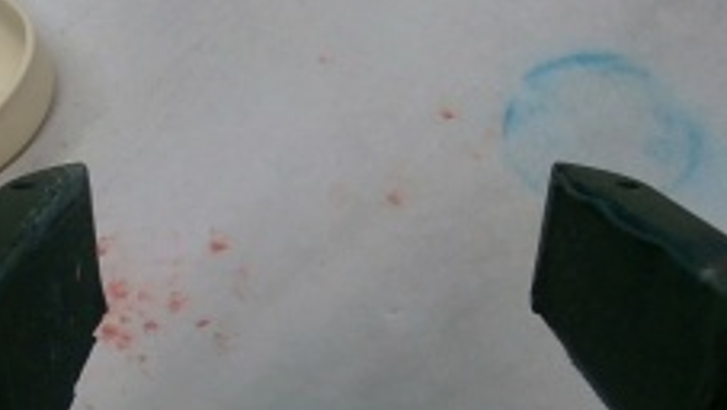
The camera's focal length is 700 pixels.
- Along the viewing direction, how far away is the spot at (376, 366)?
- 15.1 centimeters
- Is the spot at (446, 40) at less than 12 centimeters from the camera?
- no
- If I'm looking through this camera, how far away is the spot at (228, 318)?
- 16.1 centimeters
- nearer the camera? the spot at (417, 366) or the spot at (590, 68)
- the spot at (417, 366)
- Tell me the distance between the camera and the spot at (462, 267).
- 16.2 centimeters
